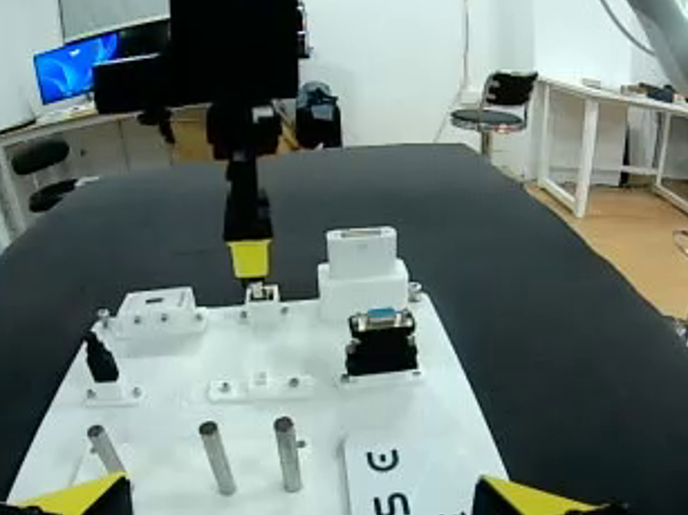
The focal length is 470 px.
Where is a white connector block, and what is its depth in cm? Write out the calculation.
Pixel: (364, 276)
Edge pixels: (320, 277), (407, 269)
Size in the image = √((407 - 320)² + (277 - 269)²) = 87 px
Actual size ≈ 5.8 cm
Distance from the camera = focal length × actual size / size in the image = 470 × 5.8 / 87 = 31.3 cm
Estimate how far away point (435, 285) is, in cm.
35.7
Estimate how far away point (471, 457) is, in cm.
20.7
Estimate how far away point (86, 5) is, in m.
2.490
